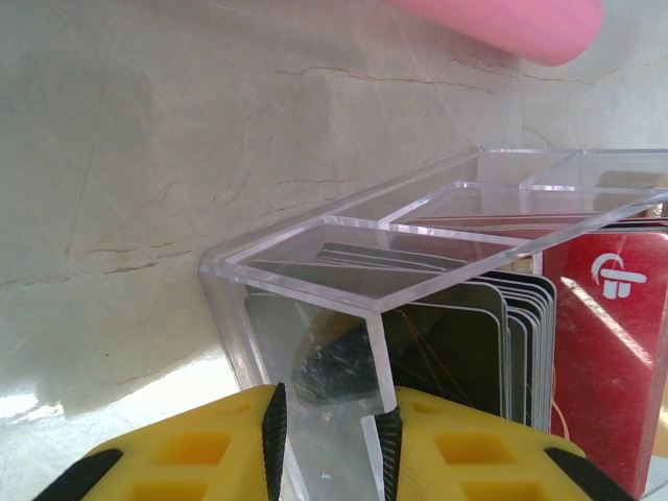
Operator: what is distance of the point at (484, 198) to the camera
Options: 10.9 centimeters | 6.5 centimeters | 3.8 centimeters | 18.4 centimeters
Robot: 10.9 centimeters
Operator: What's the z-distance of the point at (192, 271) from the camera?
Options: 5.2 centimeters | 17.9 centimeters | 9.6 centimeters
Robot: 9.6 centimeters
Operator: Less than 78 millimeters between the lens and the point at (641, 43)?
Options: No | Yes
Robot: No
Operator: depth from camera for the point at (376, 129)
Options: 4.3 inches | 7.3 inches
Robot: 4.3 inches
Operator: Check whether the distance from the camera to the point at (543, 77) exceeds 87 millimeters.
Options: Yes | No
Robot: Yes
